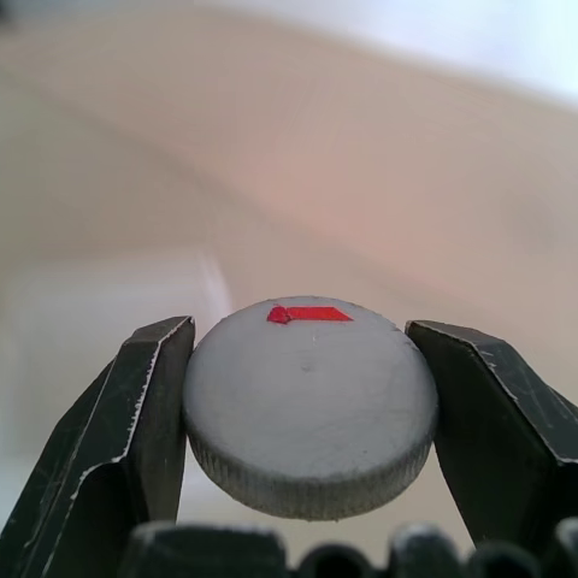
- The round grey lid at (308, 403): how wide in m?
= 0.044
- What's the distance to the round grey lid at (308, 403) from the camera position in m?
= 0.081
